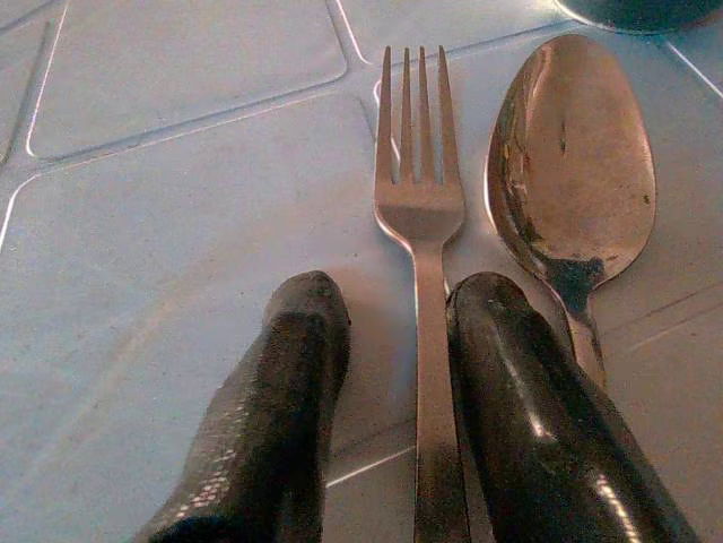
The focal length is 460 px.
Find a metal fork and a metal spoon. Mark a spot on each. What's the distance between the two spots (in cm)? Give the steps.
Metal fork: at (418, 204), depth ~ 11.4 cm
Metal spoon: at (571, 158), depth ~ 10.9 cm
Offset across the image ~ 3.7 cm
Depth offset = 11.4 - 10.9 = 0.5 cm
Straight-line distance = sqrt(offset across the image**2 + depth offset**2) = sqrt(3.7**2 + 0.5**2) = 3.7 cm
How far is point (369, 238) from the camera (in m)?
0.109
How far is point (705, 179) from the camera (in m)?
0.116
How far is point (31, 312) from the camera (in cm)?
10.3
